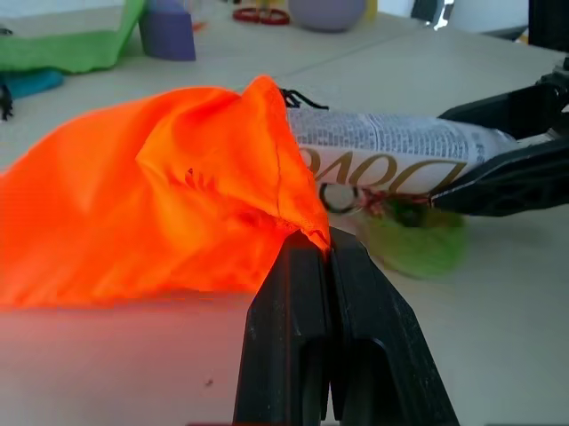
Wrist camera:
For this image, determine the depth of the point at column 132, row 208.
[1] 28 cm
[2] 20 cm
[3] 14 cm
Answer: [3] 14 cm
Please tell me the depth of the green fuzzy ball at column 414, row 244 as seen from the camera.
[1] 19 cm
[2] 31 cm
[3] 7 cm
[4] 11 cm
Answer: [1] 19 cm
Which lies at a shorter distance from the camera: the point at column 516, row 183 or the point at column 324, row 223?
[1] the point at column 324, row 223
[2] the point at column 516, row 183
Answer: [1] the point at column 324, row 223
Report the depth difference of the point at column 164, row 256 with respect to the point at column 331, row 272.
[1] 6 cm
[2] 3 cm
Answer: [1] 6 cm
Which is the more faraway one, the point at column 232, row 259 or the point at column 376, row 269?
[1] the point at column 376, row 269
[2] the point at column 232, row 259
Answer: [2] the point at column 232, row 259
